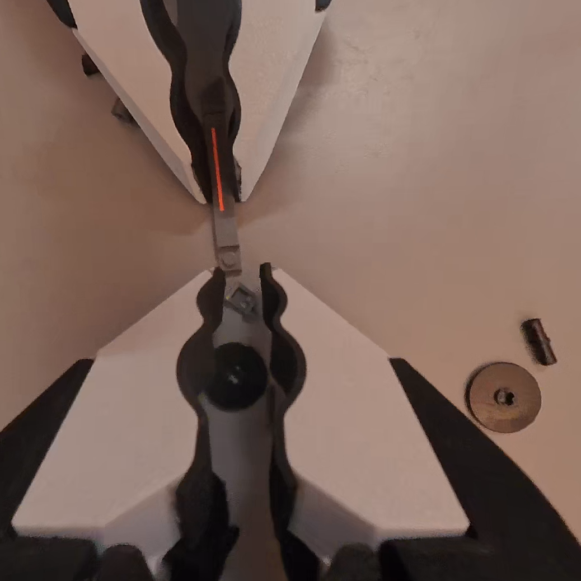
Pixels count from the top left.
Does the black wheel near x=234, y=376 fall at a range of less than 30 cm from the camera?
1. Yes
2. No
1
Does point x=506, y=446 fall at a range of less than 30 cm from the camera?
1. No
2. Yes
2
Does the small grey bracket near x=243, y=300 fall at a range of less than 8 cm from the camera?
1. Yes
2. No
2
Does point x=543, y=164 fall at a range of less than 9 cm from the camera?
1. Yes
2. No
2
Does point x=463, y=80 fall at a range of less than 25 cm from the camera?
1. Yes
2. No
1
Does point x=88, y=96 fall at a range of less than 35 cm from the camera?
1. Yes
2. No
1
